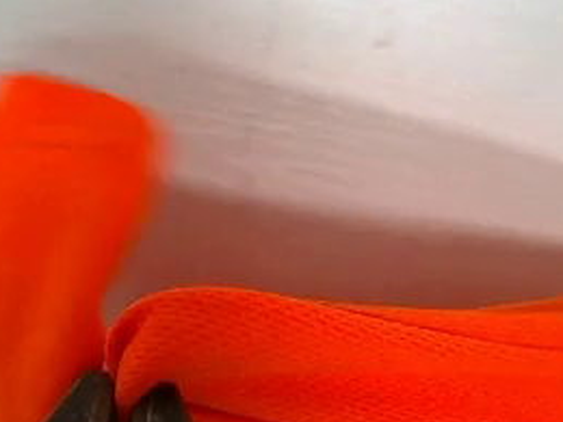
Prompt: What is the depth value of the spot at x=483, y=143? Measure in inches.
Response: Approx. 9.9 inches

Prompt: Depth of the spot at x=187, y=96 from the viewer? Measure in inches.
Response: Approx. 9.3 inches

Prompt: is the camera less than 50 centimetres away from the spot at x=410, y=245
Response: Yep

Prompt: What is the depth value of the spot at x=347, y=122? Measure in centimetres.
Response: Approx. 24.5 centimetres

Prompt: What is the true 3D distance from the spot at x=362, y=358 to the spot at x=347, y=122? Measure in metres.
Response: Approx. 0.090 metres

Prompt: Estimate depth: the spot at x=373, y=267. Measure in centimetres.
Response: Approx. 26.4 centimetres

